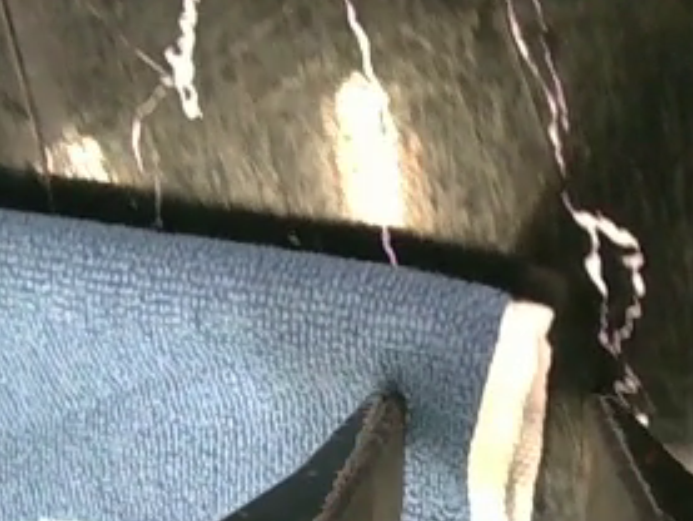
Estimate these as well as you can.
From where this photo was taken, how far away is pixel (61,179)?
approximately 16.6 centimetres
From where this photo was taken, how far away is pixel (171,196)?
approximately 16.0 centimetres
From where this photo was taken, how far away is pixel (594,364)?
approximately 14.4 centimetres
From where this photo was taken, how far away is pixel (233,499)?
approximately 16.3 centimetres
